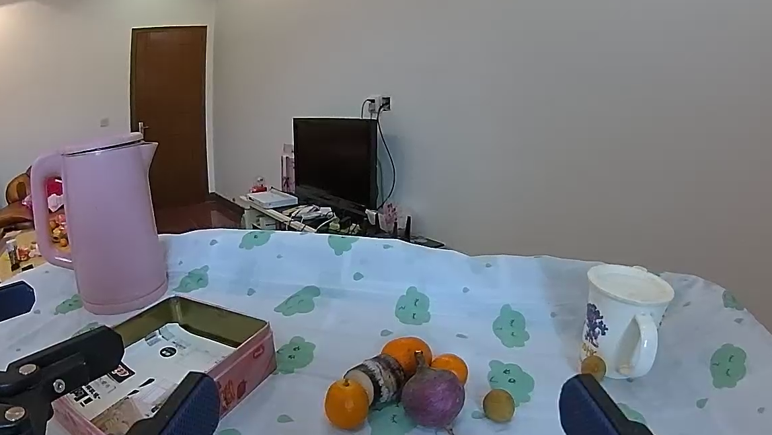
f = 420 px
<question>Of left or right, which half of the picture contains the pink kettle?</question>
<answer>left</answer>
<question>Which way should the gripper drift, right or left, to steer clear of the pink kettle?</question>
<answer>right</answer>
<question>A rope from the camera is just long enough to reach the purple fruit near <432, 398>. Would it reach the pink kettle too?</question>
<answer>no</answer>
